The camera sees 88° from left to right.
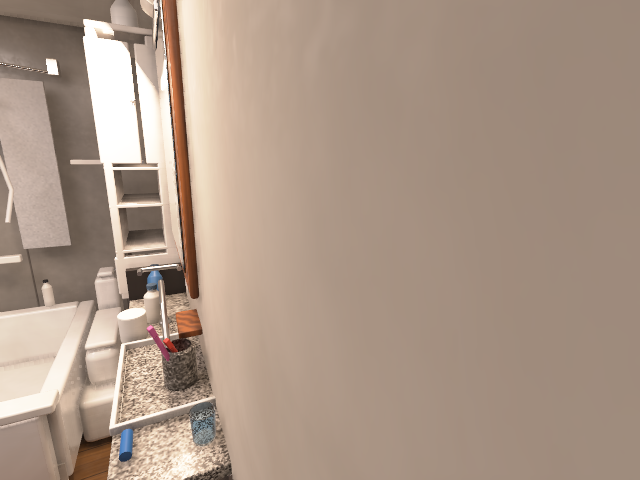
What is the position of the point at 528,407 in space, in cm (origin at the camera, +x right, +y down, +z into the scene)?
(7.4, 6.0, 11.9)

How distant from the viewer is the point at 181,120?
1.010 metres

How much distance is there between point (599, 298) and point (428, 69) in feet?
0.356

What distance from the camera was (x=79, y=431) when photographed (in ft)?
5.988

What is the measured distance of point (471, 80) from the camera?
0.415 feet

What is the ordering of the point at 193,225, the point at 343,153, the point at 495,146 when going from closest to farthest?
the point at 495,146 → the point at 343,153 → the point at 193,225

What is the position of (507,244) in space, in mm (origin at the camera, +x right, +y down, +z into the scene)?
(67, 2, 120)

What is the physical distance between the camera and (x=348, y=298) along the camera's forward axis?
227 mm

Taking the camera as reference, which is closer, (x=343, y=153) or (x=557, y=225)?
(x=557, y=225)

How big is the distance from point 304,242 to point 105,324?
2345 millimetres

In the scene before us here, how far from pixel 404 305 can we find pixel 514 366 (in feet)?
0.198

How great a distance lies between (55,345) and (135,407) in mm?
2040

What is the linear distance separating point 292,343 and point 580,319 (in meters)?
0.274

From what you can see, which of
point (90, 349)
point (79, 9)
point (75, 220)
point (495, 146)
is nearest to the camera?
point (495, 146)

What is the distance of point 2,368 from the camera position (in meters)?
2.353

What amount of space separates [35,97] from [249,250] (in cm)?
268.1

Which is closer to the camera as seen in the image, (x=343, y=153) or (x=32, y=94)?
(x=343, y=153)

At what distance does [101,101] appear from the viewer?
1567 millimetres

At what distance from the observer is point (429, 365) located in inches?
6.38

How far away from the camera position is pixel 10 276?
249.5 cm

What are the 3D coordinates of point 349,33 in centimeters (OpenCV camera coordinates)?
(1.7, -12.2, 19.6)

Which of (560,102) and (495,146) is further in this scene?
(495,146)

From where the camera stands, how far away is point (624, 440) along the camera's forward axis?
94 millimetres
